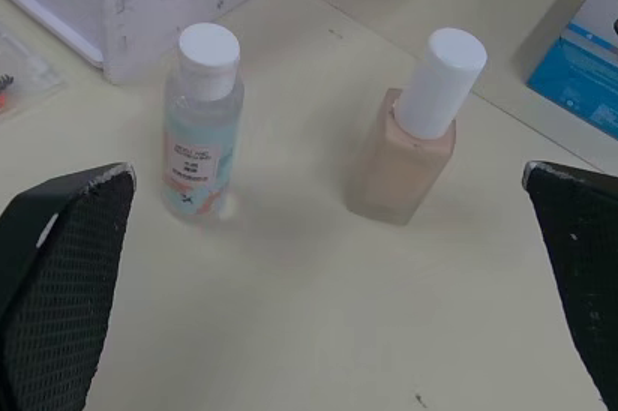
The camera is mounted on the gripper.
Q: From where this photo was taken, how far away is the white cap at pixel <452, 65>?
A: The white cap at pixel <452, 65> has a depth from the camera of 22.7 centimeters.
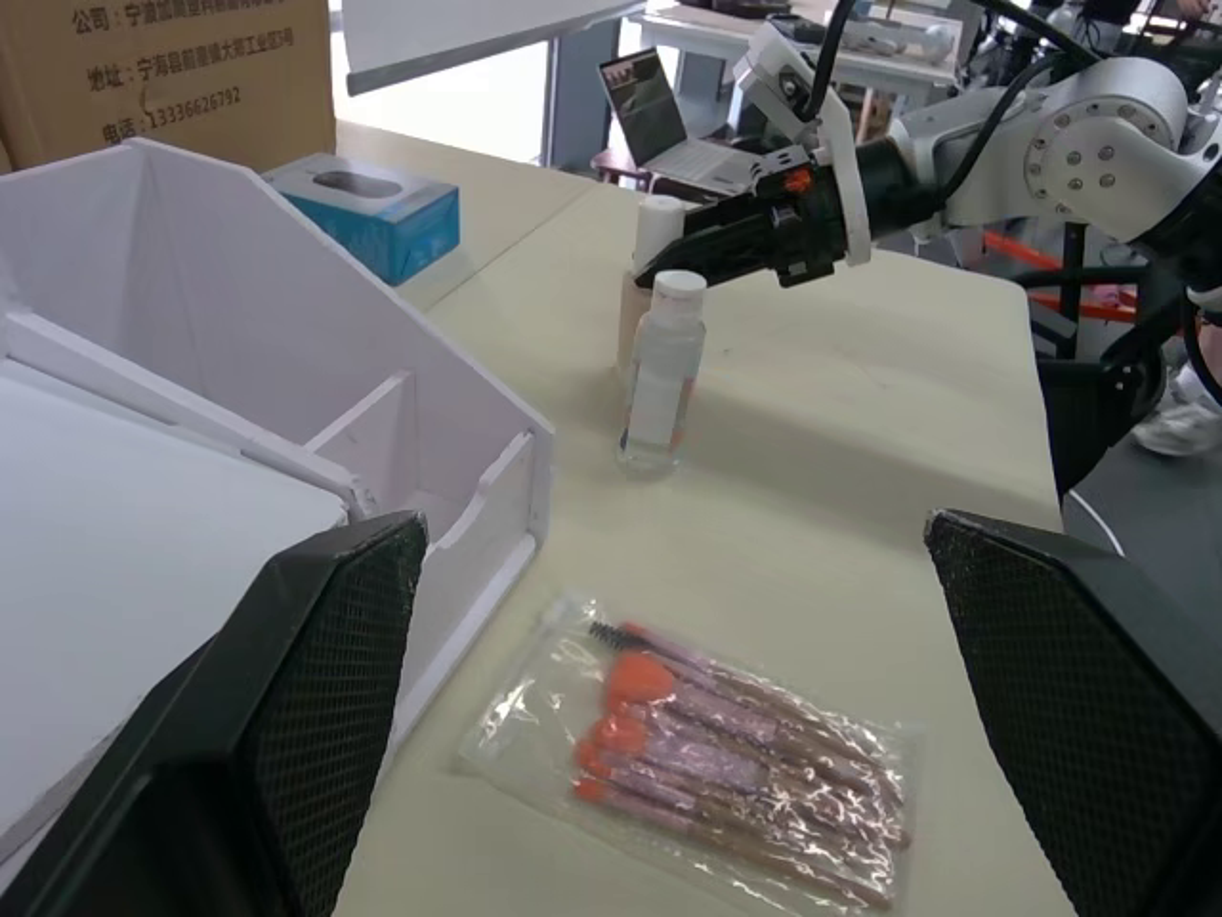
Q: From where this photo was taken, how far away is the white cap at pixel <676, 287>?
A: The white cap at pixel <676, 287> has a depth from the camera of 31.9 centimeters.
